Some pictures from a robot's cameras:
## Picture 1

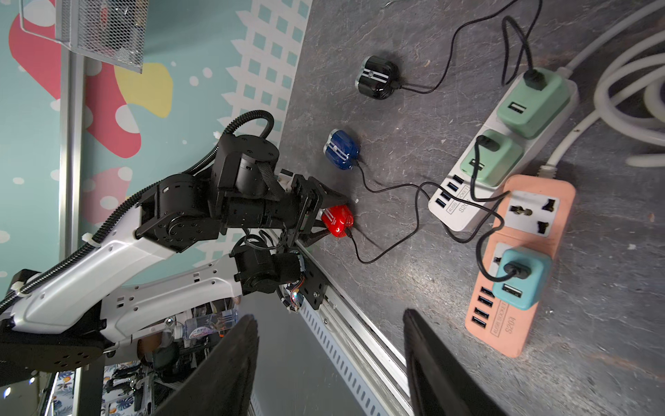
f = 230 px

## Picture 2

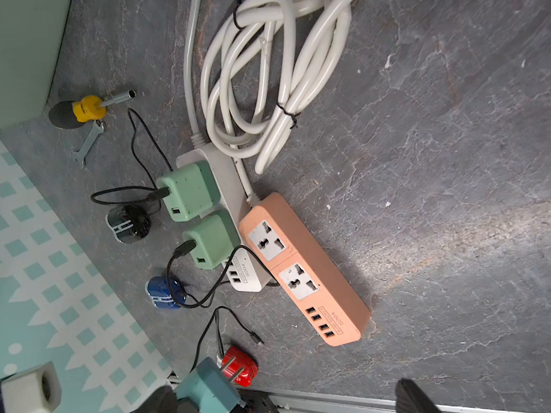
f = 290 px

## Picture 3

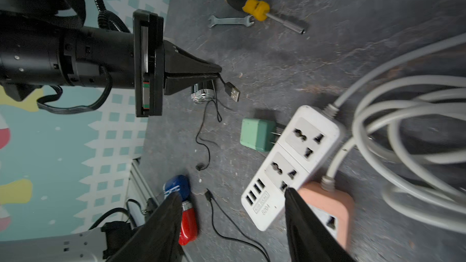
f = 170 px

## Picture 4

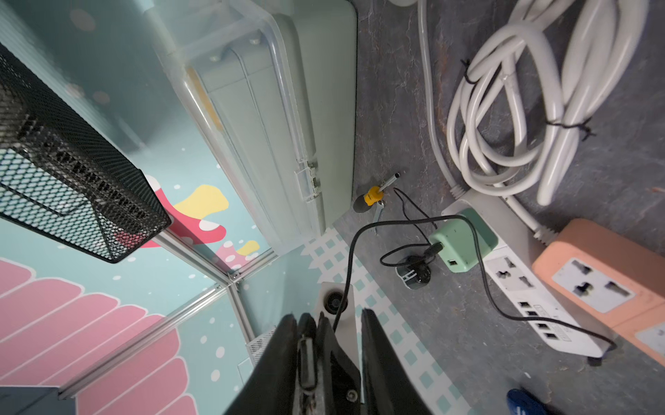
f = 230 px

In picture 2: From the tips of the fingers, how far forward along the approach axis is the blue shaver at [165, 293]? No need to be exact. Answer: About 13 inches.
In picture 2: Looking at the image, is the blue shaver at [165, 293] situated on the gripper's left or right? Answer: Left.
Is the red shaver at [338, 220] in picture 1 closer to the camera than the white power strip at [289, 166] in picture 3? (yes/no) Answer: No.
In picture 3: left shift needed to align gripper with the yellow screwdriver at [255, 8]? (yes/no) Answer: No.
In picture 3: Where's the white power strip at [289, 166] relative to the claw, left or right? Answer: Right.
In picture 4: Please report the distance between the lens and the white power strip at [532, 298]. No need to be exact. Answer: About 9 inches.
